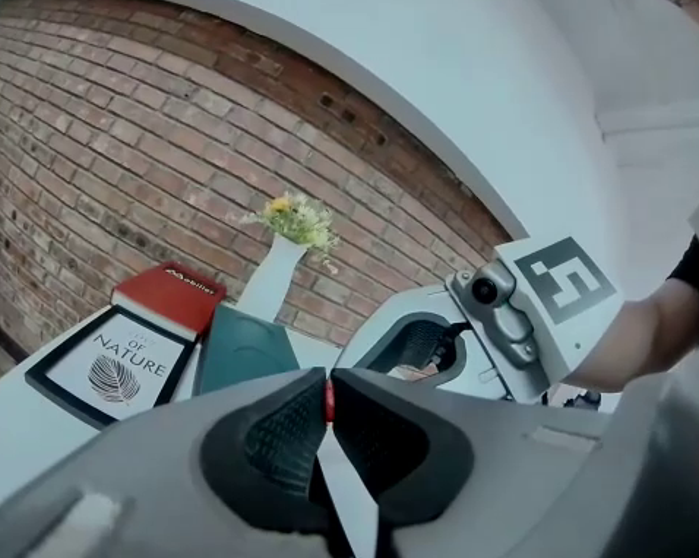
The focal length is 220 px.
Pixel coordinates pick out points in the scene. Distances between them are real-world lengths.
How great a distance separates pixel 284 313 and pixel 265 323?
0.634ft

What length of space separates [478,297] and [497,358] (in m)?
0.041

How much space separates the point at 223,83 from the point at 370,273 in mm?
694

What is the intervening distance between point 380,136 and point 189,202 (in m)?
0.571

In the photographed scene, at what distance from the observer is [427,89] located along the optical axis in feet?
1.474

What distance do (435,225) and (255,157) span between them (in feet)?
1.957

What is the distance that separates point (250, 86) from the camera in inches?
16.74

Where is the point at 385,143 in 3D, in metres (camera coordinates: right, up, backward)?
(0.115, 0.402, -0.593)

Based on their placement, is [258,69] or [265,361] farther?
[258,69]

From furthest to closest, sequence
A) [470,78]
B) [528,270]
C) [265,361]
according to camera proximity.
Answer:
[470,78] > [265,361] > [528,270]

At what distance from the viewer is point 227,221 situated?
0.501 meters

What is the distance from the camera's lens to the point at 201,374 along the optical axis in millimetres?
216

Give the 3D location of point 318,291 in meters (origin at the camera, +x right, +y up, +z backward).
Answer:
(-0.090, -0.037, -0.634)

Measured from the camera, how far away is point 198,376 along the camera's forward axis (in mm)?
238

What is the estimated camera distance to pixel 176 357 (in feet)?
0.859

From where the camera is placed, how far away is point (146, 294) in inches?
11.65

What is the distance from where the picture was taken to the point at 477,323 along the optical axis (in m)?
0.139

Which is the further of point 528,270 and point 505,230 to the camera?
point 505,230

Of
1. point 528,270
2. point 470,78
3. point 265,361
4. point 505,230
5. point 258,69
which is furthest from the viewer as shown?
point 505,230

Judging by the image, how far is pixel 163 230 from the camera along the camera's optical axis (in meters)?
0.444

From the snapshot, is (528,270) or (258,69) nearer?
(528,270)

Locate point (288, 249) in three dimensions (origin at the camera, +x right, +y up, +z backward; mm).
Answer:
(-128, 63, -449)

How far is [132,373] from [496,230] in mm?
1138
